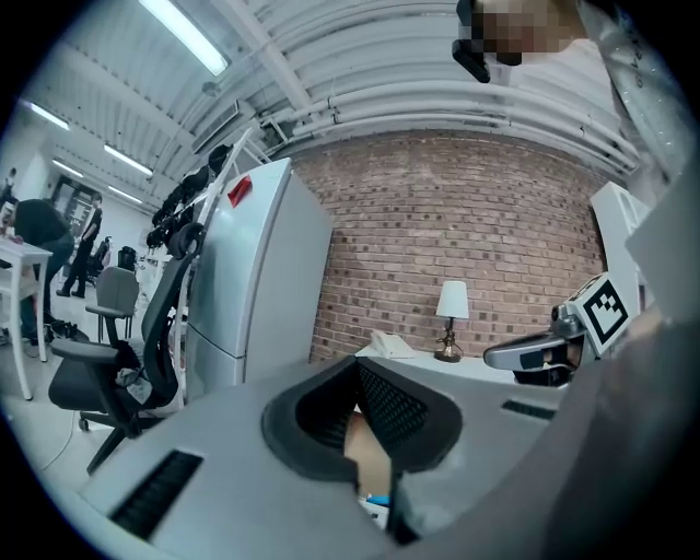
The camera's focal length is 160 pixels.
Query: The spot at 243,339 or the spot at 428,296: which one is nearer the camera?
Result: the spot at 243,339
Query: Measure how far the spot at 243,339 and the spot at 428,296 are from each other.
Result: 89.7 cm
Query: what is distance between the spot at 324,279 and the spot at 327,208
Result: 56.8 cm
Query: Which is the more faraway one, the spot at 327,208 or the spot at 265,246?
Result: the spot at 327,208
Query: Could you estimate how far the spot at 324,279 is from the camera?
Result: 110.1 cm
